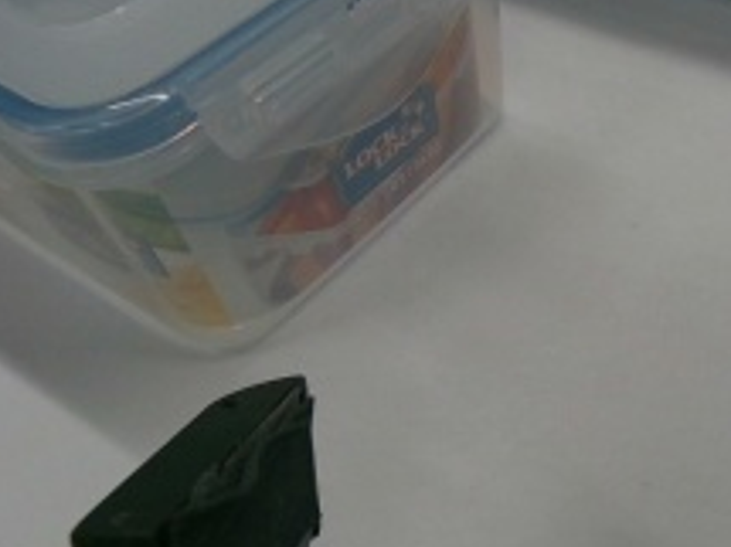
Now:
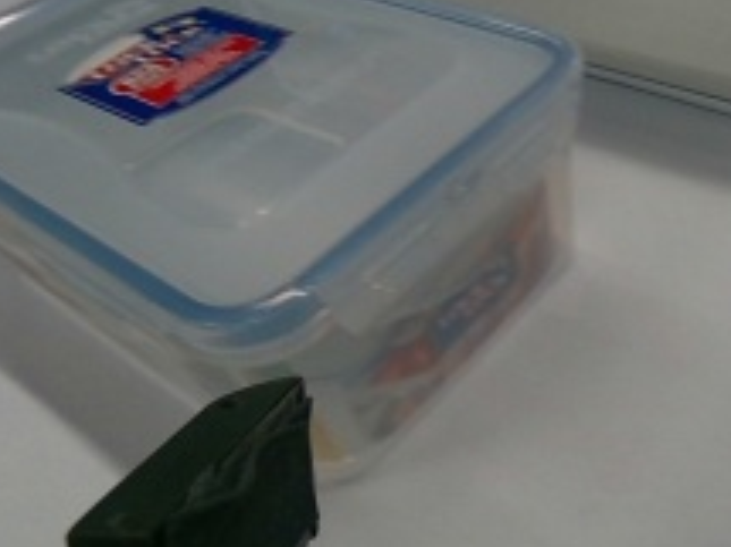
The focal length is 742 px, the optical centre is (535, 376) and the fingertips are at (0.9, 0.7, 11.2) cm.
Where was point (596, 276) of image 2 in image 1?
[526, 144]
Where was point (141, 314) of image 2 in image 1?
out of view
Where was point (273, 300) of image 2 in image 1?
[129, 103]
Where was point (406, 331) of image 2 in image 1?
[304, 173]
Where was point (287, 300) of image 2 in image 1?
[146, 103]
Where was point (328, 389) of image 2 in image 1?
[210, 233]
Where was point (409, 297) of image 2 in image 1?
[303, 123]
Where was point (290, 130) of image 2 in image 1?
out of view
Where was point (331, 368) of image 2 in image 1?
[212, 207]
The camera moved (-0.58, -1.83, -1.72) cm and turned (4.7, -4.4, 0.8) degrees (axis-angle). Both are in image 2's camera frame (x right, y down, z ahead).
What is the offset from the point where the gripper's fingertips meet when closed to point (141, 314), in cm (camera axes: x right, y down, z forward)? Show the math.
Match in image 1: out of view, so can't triangulate
Depth ≈ 14.9 cm
Right of the camera = (x − centre x) × depth / focal length = (141 − 535) × 14.9 / 742 = -7.9 cm
Down from the camera = (y − centre y) × depth / focal length = (314 − 376) × 14.9 / 742 = -1.2 cm
From the fingertips = (right, down, depth) − fingertips = (-7.9, -1.2, 14.9) − (0.9, 0.7, 11.2) = (-8.8, -1.9, 3.7) cm
Would the fingertips close on that exact spot? no
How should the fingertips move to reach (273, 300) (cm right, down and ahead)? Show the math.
Match in image 1: (129, 103)
Lens distortion: small
Without the rotation = (129, 103) rotated by (-4.7, 4.4, -0.8) degrees = (206, 184)
Parallax in y = 184 − 300 = -116 px
Pixels from centre = 184 − 376 = -192 px
Depth = (focal length × move down − pixels from centre × move ahead) / parallax = (742 × (-1.83) − (-192) × (-1.72)) / (-116) = (-1357.86 − 330.24) / (-116) = -1688.1 / (-116) = 14.6 cm
Right of the camera = (x − centre x) × depth / focal length = (273 − 535) × 14.6 / 742 = -5.2 cm
Down from the camera = (y − centre y) × depth / focal length = (300 − 376) × 14.6 / 742 = -1.5 cm
From the fingertips = (right, down, depth) − fingertips = (-5.2, -1.5, 14.6) − (0.9, 0.7, 11.2) = (-6.1, -2.2, 3.4) cm
Would the fingertips close on that exact spot? no
